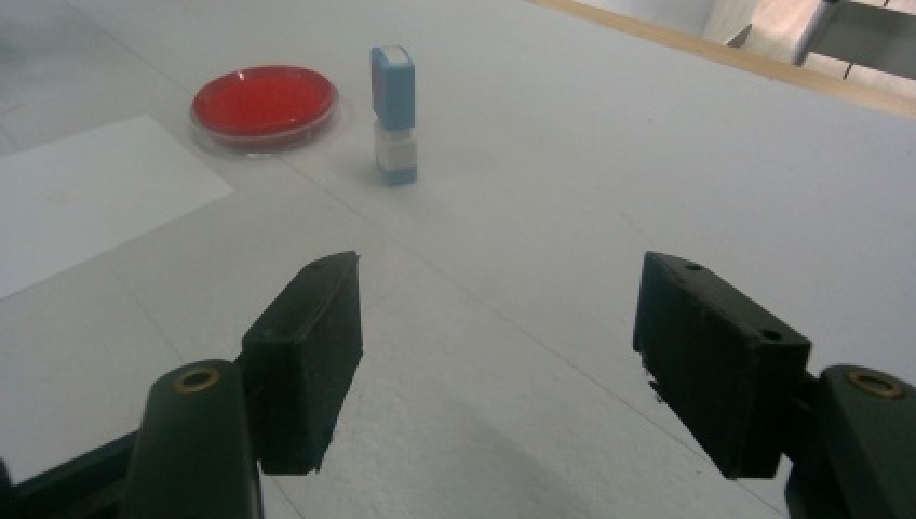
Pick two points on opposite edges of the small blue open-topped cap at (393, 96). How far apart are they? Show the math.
Real size ~ 3.5 cm
Edge pixels: (393, 46), (393, 130)
Size in the image = 130 - 46 = 84 px
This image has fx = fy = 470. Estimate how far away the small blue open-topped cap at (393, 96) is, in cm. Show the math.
Distance = focal length * real size / size in the image = 470 * 3.5 / 84 = 19.6 cm
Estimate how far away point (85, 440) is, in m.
0.14
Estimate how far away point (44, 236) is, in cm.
20.3
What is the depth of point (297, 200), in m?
0.22
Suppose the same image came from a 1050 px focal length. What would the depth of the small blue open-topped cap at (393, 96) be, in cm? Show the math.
Distance = focal length * real size / size in the image = 1050 * 3.5 / 84 = 43.8 cm
